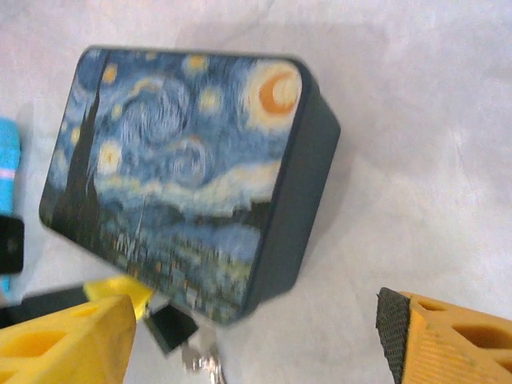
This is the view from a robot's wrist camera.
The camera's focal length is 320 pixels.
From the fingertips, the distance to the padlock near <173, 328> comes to 13.2cm.
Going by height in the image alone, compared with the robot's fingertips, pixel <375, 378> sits lower.
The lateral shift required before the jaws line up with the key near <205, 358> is 3.7cm to the left.
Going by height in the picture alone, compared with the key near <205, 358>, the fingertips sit higher.
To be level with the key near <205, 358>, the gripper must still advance 8.5cm.
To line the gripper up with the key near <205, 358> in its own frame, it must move 13.8cm down.
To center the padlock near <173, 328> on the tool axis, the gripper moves 5.3cm to the left and 9.5cm down.
